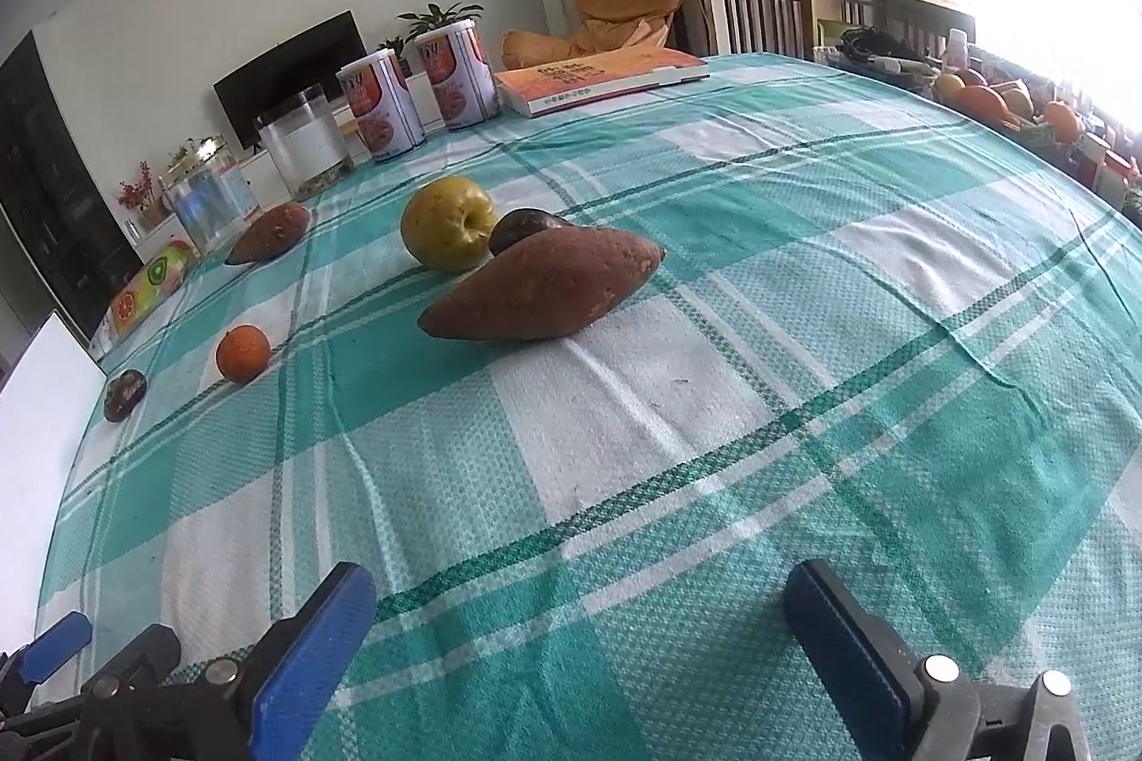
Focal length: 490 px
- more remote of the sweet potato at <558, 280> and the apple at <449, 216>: apple
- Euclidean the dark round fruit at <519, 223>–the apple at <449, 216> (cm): 4.2
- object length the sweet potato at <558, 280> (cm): 7.6
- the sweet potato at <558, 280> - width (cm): 3.9
